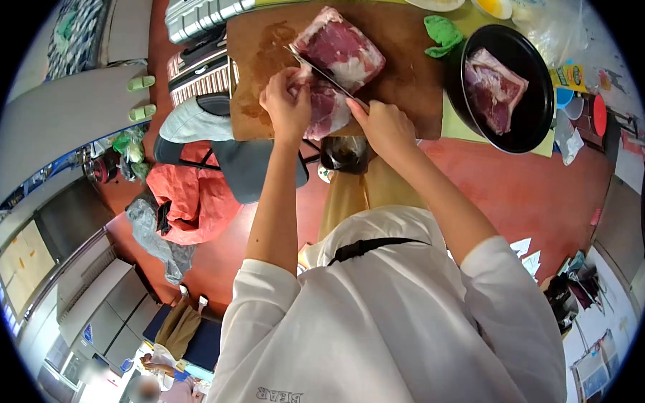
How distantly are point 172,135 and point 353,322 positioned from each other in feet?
2.367

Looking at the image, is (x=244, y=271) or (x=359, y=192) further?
(x=359, y=192)

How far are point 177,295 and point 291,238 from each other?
325.4cm

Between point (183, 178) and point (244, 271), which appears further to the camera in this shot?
point (183, 178)

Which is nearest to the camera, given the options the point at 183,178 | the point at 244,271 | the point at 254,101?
the point at 244,271

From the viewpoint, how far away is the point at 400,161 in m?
0.286

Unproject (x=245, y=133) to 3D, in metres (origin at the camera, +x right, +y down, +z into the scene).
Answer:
(-0.169, -0.150, 0.448)

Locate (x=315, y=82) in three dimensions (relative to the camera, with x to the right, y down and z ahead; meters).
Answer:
(-0.012, -0.211, 0.352)

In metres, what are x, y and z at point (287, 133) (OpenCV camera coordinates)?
(-0.050, -0.099, 0.307)

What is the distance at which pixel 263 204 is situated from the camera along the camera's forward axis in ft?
0.990

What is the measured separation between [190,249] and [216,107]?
1420 millimetres

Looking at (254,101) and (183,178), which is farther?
(183,178)

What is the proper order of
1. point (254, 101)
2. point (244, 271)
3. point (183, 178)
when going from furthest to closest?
point (183, 178) → point (254, 101) → point (244, 271)

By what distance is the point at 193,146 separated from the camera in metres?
1.060

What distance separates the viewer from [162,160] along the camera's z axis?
2.083 feet

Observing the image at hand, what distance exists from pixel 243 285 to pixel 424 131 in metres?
0.433

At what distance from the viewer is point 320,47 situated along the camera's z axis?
0.312 metres

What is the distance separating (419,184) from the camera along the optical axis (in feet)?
0.896

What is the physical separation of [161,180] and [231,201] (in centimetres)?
48.9

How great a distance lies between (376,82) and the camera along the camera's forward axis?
1.230 feet

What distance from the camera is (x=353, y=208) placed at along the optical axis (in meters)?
0.700

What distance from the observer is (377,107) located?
30.2 cm

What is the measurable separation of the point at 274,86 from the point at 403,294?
0.341 m
